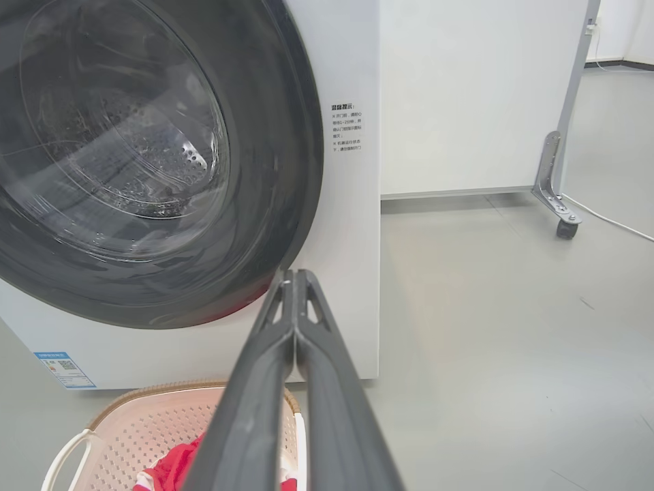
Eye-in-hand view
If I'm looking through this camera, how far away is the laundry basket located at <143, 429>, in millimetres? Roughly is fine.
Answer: approximately 468 mm
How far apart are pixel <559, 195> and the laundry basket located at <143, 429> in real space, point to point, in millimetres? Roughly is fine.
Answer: approximately 1306 mm
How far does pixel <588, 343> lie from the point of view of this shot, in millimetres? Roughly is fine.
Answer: approximately 658 mm
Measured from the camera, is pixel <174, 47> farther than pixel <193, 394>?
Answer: no
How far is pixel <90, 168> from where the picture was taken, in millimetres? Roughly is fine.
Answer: approximately 423 mm
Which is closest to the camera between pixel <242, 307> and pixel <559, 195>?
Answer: pixel <242, 307>
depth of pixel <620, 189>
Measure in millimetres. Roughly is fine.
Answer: approximately 1171 mm
